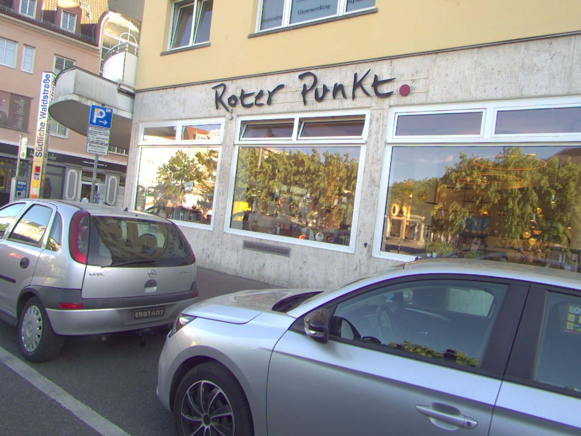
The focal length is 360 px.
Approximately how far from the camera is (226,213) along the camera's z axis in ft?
27.4

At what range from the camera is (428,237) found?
433 inches

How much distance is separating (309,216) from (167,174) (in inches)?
478

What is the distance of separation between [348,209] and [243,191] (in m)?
16.6

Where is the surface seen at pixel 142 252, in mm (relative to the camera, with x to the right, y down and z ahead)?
(-1610, 368, 3999)

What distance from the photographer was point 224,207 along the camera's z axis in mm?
8371

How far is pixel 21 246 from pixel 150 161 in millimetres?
7369

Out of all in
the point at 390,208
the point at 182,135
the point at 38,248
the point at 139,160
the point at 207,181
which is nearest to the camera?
the point at 38,248

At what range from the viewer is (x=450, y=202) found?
18.4m

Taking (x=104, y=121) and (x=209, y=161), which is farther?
(x=209, y=161)

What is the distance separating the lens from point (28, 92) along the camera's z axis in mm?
23388

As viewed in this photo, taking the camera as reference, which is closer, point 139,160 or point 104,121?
point 104,121

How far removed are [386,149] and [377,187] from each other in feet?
2.20

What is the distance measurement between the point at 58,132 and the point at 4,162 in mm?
3517

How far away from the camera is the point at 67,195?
2478cm

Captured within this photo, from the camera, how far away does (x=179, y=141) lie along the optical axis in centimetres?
942

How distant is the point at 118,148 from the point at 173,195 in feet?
28.7

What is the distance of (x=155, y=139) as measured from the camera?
35.4 ft

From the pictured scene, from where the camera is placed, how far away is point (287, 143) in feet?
24.6

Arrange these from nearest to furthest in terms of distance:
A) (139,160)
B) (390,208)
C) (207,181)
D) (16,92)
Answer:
(390,208)
(139,160)
(207,181)
(16,92)

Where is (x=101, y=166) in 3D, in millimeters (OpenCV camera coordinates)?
(-13115, -3426, 25793)

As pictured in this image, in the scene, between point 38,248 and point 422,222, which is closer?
point 38,248

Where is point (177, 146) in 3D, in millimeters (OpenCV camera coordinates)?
(-2919, -1775, 9471)
